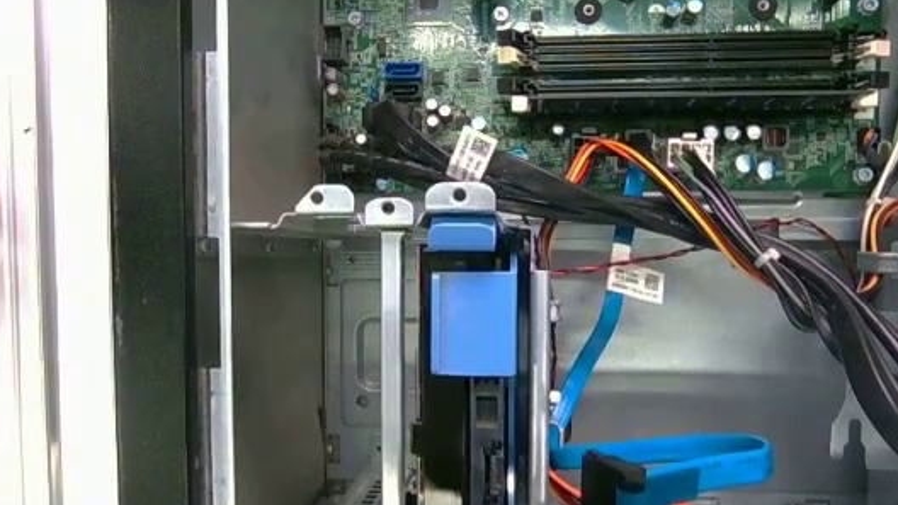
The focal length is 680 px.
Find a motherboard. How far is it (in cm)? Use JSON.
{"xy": [664, 11], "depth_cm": 29.5}
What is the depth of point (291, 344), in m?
0.28
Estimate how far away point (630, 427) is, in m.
0.32
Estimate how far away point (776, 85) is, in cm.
28.3
